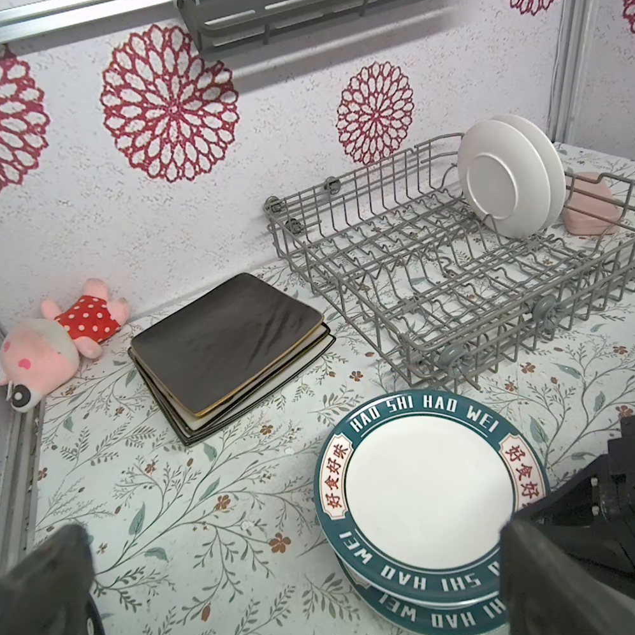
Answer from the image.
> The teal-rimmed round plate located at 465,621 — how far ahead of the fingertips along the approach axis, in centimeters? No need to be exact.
Roughly 12 cm.
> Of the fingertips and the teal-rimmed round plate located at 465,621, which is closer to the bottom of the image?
The teal-rimmed round plate located at 465,621 is closer to the bottom edge than the fingertips.
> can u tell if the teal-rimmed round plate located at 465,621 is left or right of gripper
Right, that's it.
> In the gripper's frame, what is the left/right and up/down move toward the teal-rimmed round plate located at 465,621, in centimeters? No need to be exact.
The gripper should go 12 cm right and 24 cm down.
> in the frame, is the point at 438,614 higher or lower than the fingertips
The point at 438,614 is lower in the frame.
